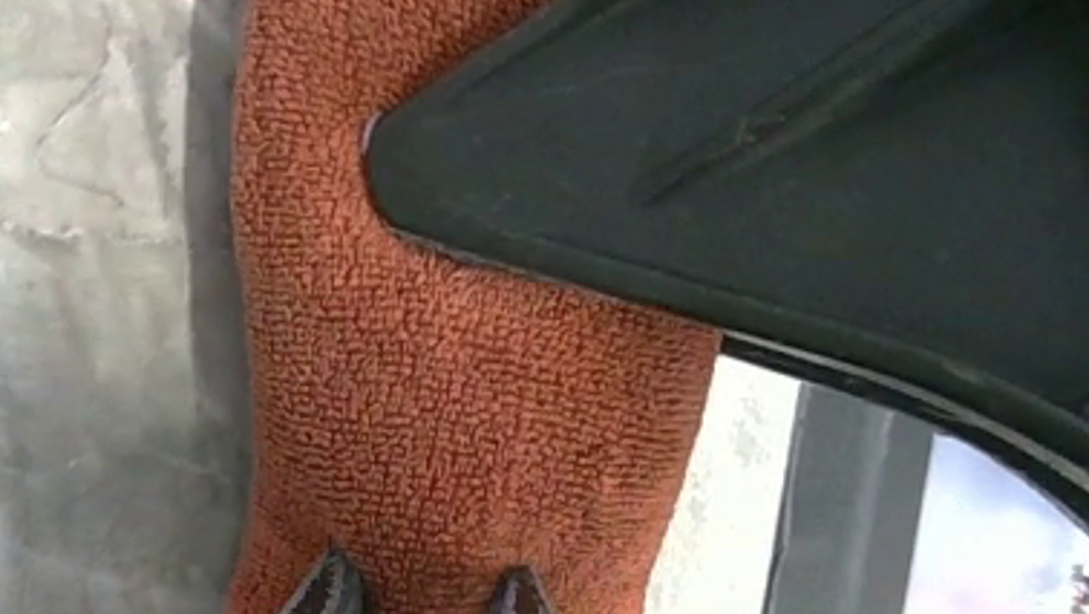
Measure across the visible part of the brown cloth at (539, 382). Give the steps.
Actual span ~ 5.7 cm
Edges: (253, 363), (704, 394)
Span in pixels = sqrt((704 - 253)**2 + (394 - 363)**2) = 452 px
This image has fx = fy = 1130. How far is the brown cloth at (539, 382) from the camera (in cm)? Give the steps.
Depth = focal length * actual span / span in pixels = 1130 * 5.7 / 452 = 14.2 cm
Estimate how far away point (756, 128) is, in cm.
11.2
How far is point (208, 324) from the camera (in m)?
0.154
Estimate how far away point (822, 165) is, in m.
0.112
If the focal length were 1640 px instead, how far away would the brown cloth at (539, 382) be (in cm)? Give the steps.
Depth = focal length * actual span / span in pixels = 1640 * 5.7 / 452 = 20.7 cm
